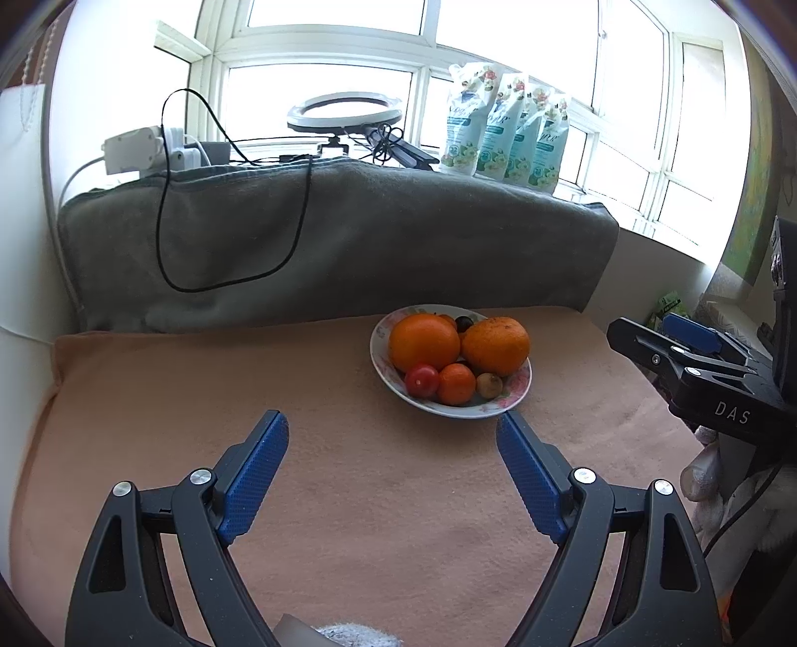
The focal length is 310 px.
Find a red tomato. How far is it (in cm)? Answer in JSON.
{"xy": [421, 380], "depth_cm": 26.5}
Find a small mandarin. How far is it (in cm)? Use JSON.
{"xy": [456, 383], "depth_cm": 27.7}
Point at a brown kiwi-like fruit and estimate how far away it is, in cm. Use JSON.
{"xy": [488, 384], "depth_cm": 28.2}
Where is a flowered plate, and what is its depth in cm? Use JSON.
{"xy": [518, 392], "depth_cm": 28.5}
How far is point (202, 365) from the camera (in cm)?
29.1
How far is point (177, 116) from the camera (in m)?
0.562
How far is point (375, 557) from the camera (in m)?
0.171
